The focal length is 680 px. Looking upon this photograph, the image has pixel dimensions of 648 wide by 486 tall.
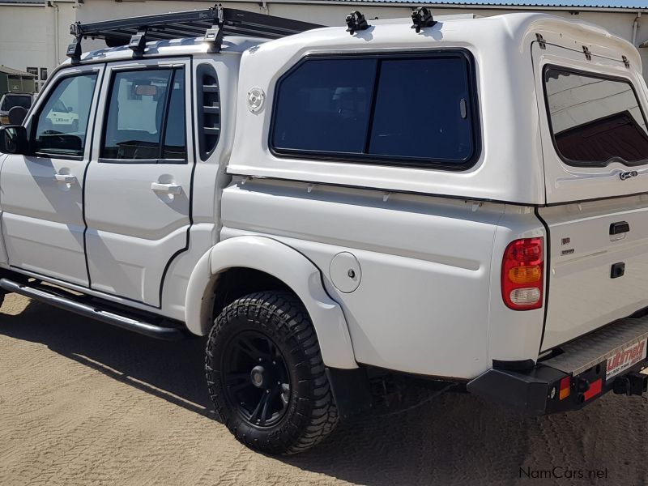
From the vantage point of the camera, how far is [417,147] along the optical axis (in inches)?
112

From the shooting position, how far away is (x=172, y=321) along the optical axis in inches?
160

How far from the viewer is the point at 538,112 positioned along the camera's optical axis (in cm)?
265

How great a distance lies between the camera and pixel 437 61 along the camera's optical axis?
9.24ft

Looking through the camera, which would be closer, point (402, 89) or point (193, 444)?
point (402, 89)

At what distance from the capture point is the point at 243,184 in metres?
3.46

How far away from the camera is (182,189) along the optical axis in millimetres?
3654

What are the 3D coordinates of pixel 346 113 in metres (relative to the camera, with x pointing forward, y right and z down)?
(3.12, 0.10, -0.59)

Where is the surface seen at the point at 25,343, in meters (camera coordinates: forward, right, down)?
(5.05, -2.22, 0.75)

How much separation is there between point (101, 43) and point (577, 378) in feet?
53.3

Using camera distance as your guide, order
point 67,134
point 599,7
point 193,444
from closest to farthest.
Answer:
point 193,444 < point 67,134 < point 599,7

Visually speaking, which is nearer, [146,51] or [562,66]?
[562,66]

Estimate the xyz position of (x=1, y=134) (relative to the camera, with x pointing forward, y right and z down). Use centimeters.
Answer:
(463, -220, -74)

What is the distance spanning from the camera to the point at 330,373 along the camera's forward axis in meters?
3.07

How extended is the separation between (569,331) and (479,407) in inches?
50.0

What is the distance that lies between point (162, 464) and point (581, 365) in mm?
2013

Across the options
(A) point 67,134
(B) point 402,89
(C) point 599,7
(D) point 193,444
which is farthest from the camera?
(C) point 599,7

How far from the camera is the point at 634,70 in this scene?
12.0 feet

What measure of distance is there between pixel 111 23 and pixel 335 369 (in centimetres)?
261

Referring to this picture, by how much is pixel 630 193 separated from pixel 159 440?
8.68 ft

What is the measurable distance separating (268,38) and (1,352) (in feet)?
9.60

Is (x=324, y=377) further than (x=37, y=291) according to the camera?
No

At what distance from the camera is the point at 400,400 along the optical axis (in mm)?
3992
